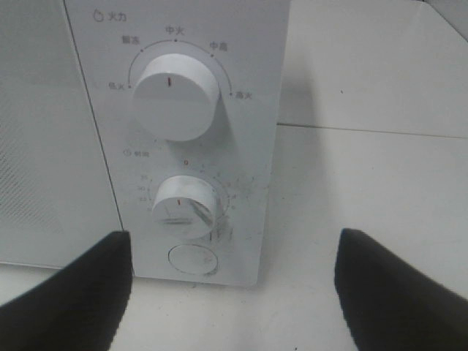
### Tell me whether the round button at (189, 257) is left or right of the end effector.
Left, as far as I can tell.

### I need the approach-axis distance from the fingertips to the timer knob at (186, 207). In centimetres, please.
Around 7.8 centimetres forward.

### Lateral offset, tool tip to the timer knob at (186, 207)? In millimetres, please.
From here, 24 millimetres left.

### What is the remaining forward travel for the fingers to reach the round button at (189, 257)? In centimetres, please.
Still 11.7 centimetres.

